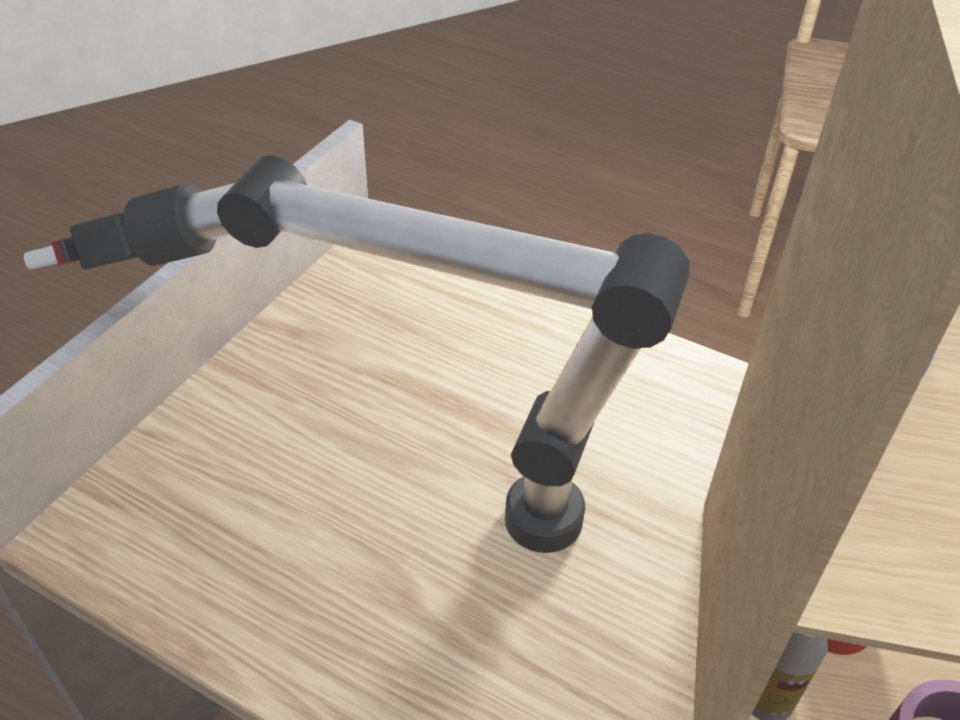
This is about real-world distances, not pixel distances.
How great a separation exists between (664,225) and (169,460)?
1609 millimetres

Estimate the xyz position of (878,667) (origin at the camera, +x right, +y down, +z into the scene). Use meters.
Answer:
(0.351, 0.271, 0.844)

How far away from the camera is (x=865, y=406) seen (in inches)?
17.61

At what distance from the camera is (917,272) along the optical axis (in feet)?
1.318

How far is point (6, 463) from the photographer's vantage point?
88.3 cm

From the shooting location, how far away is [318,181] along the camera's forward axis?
1.166 metres

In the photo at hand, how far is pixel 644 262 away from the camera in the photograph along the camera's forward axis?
690 millimetres

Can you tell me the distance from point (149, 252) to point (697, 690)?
63.0 centimetres

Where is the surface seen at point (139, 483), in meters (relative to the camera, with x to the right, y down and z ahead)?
(-0.347, 0.126, 0.977)

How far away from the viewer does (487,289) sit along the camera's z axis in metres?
1.199

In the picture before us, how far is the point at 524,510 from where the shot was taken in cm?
92.1

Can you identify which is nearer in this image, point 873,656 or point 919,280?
point 919,280

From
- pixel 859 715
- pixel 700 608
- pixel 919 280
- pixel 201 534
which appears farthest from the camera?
pixel 201 534

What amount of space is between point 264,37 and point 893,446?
256.3 centimetres

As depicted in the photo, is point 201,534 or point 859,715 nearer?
point 859,715

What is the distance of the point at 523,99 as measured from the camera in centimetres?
274.3

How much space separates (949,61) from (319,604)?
0.689 metres

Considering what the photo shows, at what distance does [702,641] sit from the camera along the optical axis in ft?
2.737

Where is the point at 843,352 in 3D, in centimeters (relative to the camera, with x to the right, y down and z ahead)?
(19.1, -0.4, 50.4)

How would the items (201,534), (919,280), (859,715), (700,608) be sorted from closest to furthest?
(919,280)
(859,715)
(700,608)
(201,534)

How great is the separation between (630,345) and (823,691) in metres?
0.369

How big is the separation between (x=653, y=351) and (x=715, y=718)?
19.73 inches

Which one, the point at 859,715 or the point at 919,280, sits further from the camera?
the point at 859,715
